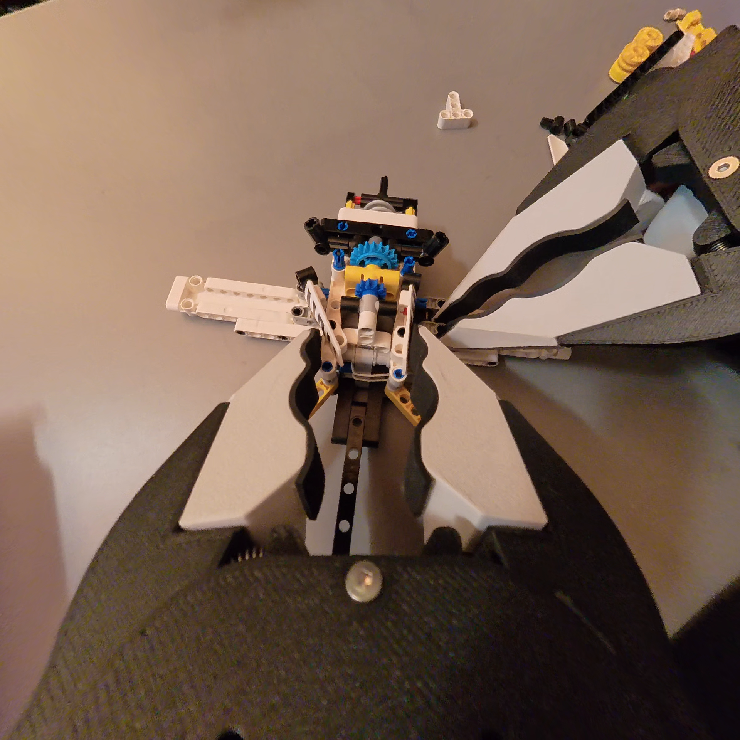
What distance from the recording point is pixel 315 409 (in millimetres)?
164

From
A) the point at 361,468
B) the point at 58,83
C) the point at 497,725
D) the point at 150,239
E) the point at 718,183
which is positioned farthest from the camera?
the point at 58,83

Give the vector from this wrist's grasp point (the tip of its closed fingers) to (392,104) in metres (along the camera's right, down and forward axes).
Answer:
(0.017, -0.179, 0.073)

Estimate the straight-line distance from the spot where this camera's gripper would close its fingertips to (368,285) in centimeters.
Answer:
3.1

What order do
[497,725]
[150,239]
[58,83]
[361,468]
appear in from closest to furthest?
[497,725], [361,468], [150,239], [58,83]

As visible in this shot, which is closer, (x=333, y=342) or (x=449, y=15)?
(x=333, y=342)

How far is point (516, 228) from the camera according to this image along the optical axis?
13.7 cm

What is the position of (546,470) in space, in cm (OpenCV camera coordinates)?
(4.2, 2.4, 7.4)

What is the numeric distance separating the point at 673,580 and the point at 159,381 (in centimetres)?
30.2

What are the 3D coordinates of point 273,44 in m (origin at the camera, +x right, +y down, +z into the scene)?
(-0.073, -0.247, 0.235)

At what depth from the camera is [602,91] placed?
23.1 centimetres

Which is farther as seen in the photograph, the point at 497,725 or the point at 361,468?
the point at 361,468

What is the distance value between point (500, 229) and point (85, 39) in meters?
0.338

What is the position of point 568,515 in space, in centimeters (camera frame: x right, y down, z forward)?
(4.1, 3.0, 6.4)

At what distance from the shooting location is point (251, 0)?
0.244m

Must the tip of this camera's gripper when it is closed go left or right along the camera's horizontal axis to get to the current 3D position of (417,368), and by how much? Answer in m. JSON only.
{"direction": "right", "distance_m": 0.018}

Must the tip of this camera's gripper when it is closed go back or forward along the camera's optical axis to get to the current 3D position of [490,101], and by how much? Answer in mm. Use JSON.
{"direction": "forward", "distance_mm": 75}

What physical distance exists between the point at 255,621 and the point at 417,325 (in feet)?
0.348

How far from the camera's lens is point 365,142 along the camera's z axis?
21.9cm

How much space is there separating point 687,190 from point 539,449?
0.111 m

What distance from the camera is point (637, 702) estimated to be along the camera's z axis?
0.039 metres

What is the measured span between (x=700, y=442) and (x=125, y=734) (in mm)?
262

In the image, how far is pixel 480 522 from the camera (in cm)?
6.3

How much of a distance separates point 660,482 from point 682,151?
165mm

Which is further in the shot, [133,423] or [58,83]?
[58,83]

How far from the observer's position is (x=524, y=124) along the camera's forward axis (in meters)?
0.224

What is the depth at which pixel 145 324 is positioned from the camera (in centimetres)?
18.8
